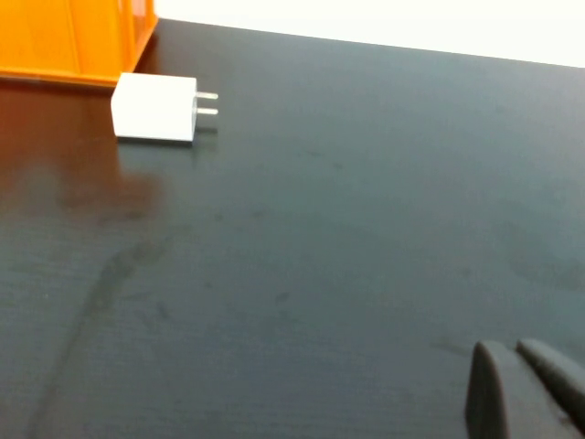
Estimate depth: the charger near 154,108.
36.8 cm

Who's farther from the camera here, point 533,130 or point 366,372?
point 533,130

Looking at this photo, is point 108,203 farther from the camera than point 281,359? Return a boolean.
true

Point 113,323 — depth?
26.5 cm

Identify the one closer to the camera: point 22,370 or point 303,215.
point 22,370

